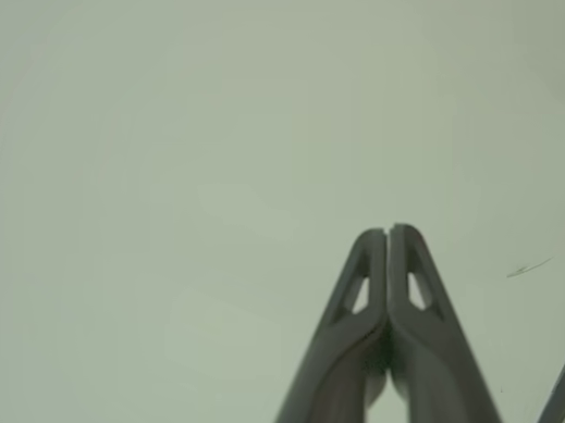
Input: Can you tell if the spot at (480, 247) is more than 1300 mm away from the camera? Write 1 for yes and 0 for no.
Output: 0
Input: Which of the spot at (375, 13) and the spot at (407, 169) is at the greater distance from the camera?
Output: the spot at (407, 169)
Input: In the actual world, the spot at (366, 34) is how far from the spot at (540, 100)? No need to be exact.
Output: 209 mm
Input: What's the distance between the spot at (490, 140) and the spot at (407, 169)? No need to be exact.
Output: 98 mm
Input: What's the camera depth reading for the spot at (213, 39)? No need to be exact.
Output: 511 mm
Input: Estimate the distance between the camera and the spot at (366, 34). No need to be exact.
Output: 510 mm
Input: Checking: how far is the spot at (490, 140) from my camera right now? No need to be exact.
Output: 576 mm
Input: Could you work out the distance between the spot at (213, 39) and the spot at (375, 13)? No need to be exact.
Output: 151 mm
